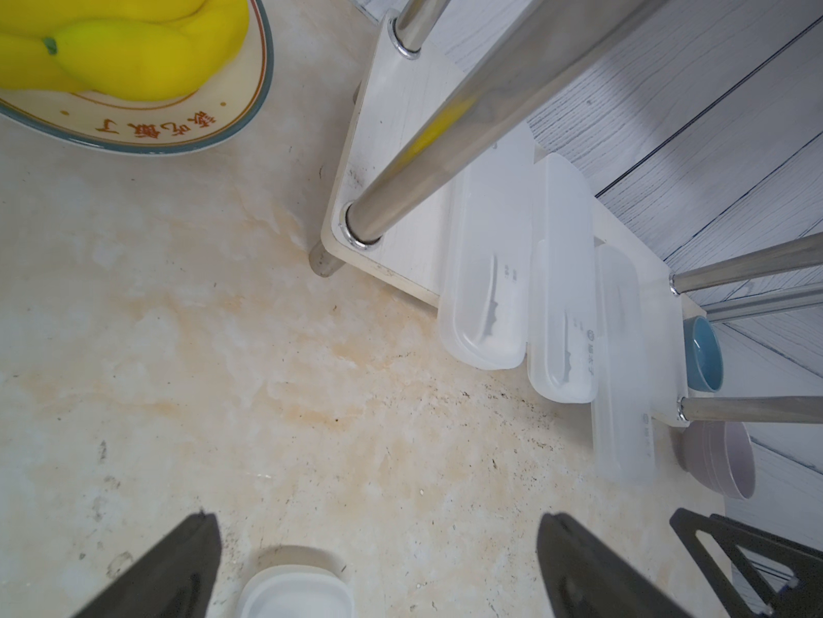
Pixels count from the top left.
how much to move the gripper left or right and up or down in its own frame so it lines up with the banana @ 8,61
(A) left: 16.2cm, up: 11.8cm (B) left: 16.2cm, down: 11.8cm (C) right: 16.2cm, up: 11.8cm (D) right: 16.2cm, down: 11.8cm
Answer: A
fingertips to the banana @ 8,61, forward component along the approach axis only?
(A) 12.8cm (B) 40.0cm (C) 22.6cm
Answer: A
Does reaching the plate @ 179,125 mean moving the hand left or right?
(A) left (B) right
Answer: A
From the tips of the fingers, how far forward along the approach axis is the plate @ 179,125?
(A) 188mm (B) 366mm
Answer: A
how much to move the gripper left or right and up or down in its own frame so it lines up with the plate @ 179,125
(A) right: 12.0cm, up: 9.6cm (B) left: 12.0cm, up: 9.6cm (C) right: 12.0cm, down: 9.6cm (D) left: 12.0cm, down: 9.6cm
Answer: B
